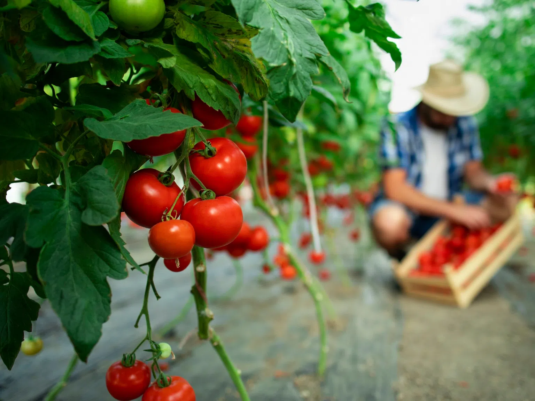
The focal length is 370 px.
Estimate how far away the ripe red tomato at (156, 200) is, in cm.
42.2
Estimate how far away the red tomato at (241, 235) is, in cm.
110.1
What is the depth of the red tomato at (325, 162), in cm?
189.6
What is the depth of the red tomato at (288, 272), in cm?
182.8
